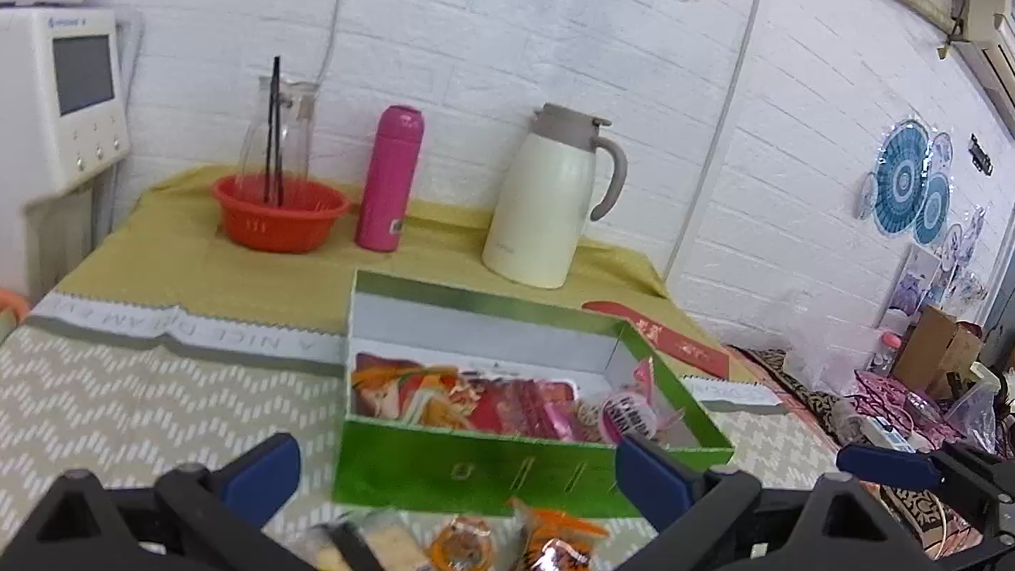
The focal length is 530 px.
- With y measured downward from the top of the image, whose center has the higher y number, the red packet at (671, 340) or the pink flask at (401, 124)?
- the red packet
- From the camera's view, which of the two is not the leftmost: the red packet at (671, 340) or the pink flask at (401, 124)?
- the red packet
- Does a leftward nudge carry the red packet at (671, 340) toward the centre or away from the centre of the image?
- toward the centre
